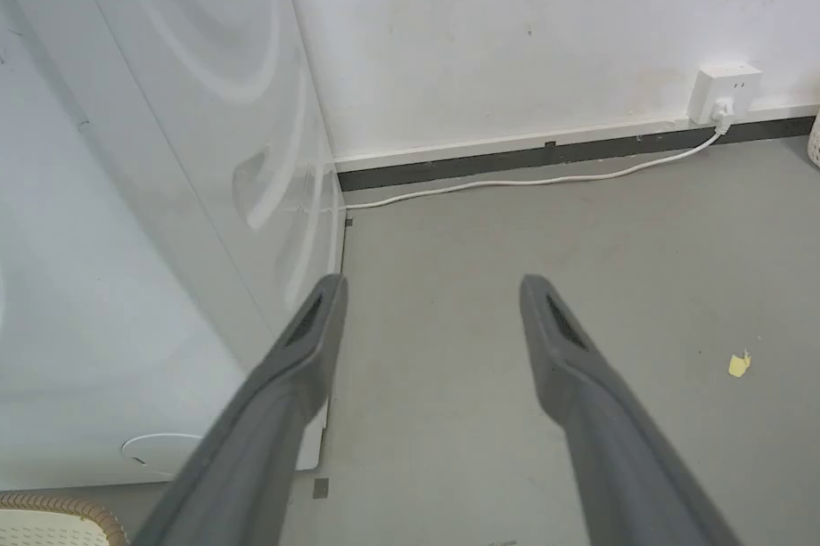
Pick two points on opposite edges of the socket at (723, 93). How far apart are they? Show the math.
True span: about 10.8 cm
Edge pixels: (693, 86), (751, 101)
Span in pixels = sqrt((751 - 693)^2 + (101 - 86)^2) = 60 px
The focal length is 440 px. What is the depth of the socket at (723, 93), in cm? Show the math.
Depth = focal length * true span / span in pixels = 440 * 10.8 / 60 = 79.2 cm
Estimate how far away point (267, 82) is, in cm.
44.5
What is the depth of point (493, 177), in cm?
81.7
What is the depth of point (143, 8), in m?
0.234
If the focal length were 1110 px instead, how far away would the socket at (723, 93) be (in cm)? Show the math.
Depth = focal length * true span / span in pixels = 1110 * 10.8 / 60 = 199.8 cm
